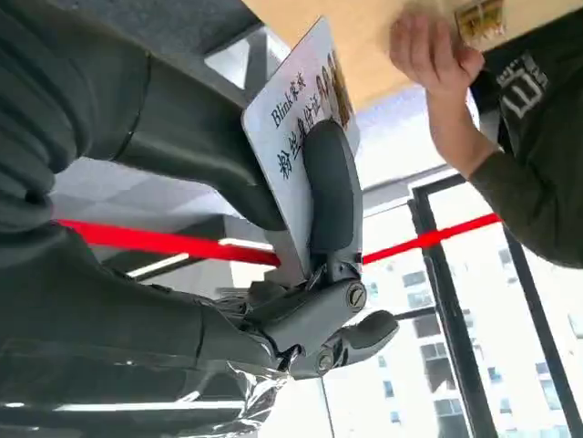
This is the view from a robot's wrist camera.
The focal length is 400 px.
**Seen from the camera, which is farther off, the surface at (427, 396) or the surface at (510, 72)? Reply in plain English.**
Measured from the camera, the farther of the surface at (427, 396) and the surface at (510, 72) is the surface at (427, 396).

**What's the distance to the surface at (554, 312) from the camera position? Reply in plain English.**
The surface at (554, 312) lies at roughly 2.64 metres from the camera.

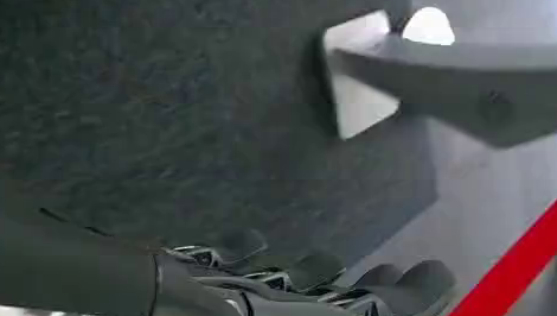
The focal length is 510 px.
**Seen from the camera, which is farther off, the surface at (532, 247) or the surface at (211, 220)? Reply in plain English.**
Measured from the camera, the farther of the surface at (532, 247) and the surface at (211, 220) is the surface at (211, 220).

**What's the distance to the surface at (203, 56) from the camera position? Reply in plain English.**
The surface at (203, 56) lies at roughly 1.28 metres from the camera.

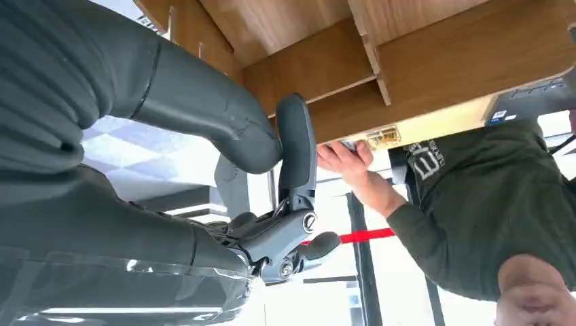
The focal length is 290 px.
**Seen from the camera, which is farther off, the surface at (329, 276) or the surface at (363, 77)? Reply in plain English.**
Measured from the camera, the farther of the surface at (329, 276) and the surface at (363, 77) is the surface at (329, 276).

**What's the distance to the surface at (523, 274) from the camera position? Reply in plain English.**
The surface at (523, 274) lies at roughly 0.64 metres from the camera.

